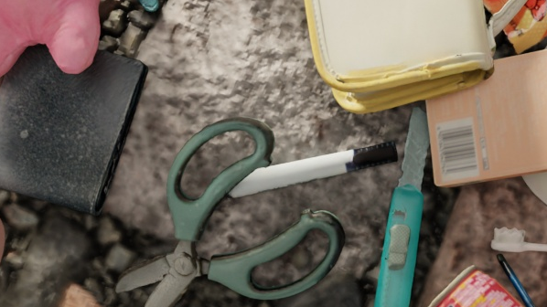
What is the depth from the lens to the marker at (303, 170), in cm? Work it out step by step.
Edge pixels: (233, 187), (397, 150)
Real span across the line of sight ~ 12.3 cm
Span in the image = sqrt((397 - 233)**2 + (187 - 150)**2) = 168 px
Focal length ~ 840 px
Distance from the camera = focal length * real span / span in the image = 840 * 12.3 / 168 = 61.5 cm
